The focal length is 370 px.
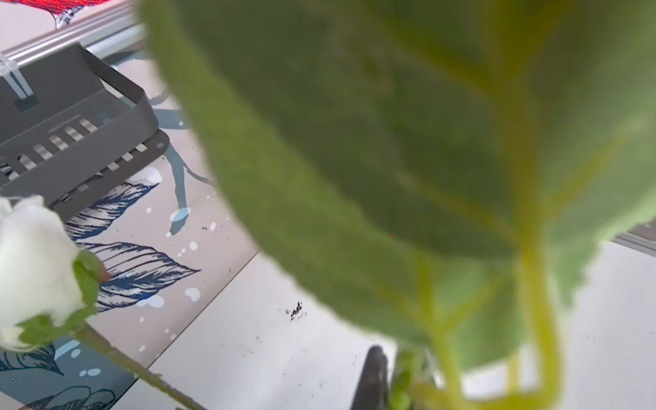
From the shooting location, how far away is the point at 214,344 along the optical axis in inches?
25.18

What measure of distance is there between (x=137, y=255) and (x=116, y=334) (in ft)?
0.348

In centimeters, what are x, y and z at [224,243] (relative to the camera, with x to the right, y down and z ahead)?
(-17.1, 5.6, 70.3)

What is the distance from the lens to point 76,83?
1.401 ft

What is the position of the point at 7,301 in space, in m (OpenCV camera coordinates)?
(-0.114, 0.030, 0.165)

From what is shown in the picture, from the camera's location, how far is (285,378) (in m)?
0.572

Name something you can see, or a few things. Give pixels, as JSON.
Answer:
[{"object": "leaf", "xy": [439, 53]}]

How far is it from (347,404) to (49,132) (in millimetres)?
441

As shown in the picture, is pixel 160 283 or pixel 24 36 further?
pixel 160 283

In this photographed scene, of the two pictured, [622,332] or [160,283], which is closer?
[622,332]

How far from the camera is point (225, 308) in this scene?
678mm

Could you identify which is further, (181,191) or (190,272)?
(190,272)

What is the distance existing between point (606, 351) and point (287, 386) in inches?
16.64

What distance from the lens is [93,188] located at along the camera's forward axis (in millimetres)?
367

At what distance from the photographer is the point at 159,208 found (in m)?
0.602

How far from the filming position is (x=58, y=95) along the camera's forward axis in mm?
421

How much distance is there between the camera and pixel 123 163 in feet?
1.235

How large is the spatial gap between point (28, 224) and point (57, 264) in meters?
0.018
